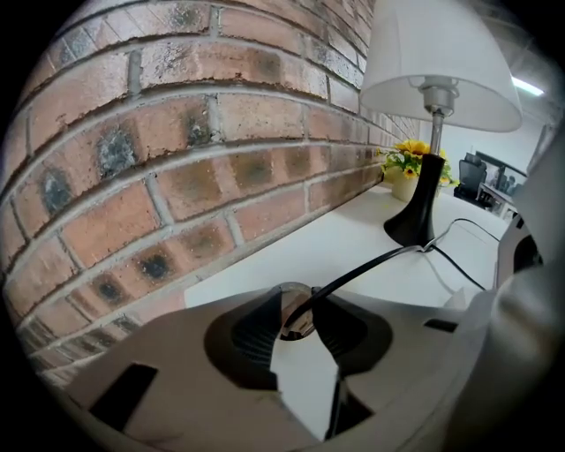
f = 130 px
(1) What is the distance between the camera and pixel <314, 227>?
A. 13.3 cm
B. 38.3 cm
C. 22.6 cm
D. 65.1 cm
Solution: C
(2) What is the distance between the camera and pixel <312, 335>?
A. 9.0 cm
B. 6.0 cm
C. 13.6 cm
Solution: A
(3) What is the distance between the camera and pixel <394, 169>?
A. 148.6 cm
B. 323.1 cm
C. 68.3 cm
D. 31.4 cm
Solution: D
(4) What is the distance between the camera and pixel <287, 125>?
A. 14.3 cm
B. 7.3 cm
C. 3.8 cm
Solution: A
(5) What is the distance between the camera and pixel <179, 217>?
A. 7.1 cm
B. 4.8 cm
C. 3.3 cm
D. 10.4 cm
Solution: D
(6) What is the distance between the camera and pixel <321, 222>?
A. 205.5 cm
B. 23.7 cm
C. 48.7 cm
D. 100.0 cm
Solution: B
